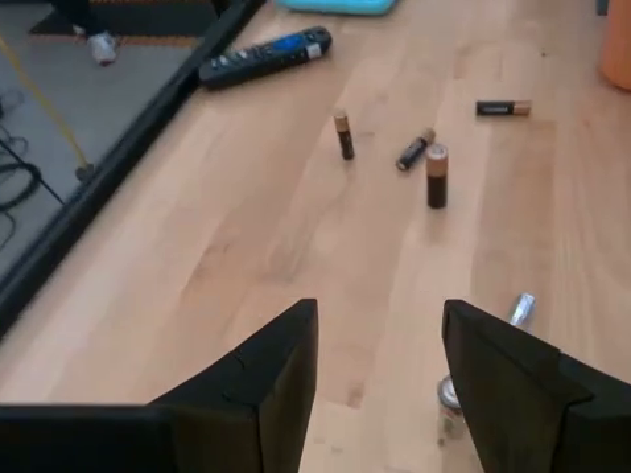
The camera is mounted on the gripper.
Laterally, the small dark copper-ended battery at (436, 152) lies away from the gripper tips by 42 millimeters to the right.
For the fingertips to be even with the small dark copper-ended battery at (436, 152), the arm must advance 171 millimeters.
